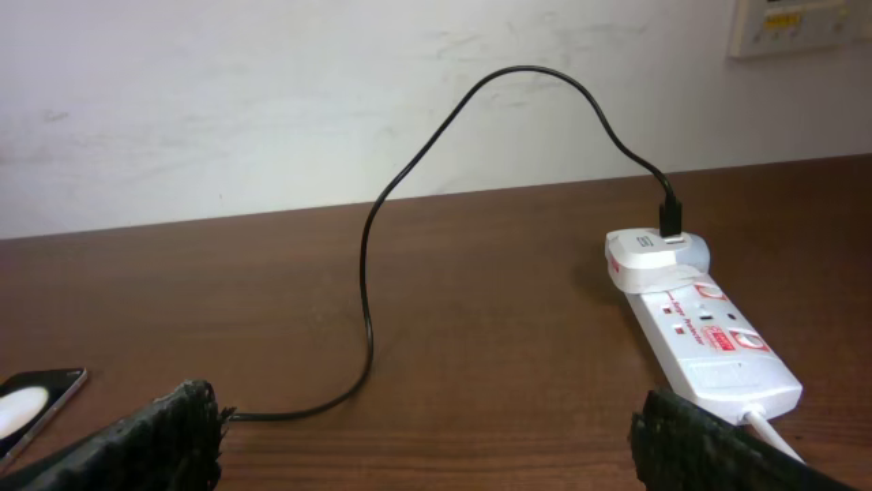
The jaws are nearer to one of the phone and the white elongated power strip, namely the white elongated power strip.
